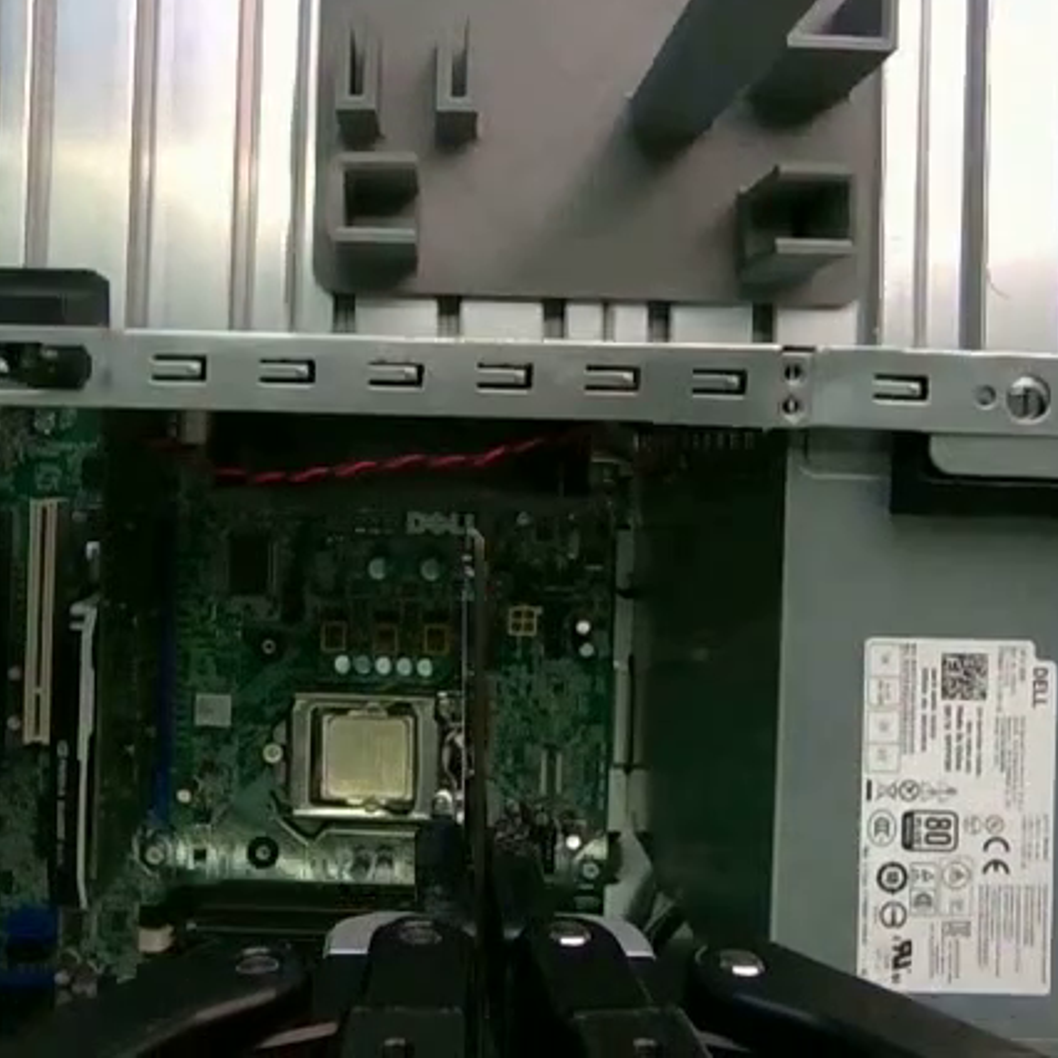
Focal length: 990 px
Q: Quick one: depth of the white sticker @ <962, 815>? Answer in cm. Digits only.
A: 21.3
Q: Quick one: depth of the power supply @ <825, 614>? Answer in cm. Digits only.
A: 21.4
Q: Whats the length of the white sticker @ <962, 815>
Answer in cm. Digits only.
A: 7.7
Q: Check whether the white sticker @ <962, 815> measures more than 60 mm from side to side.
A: no
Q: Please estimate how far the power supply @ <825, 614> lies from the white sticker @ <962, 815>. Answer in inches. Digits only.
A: 2.1
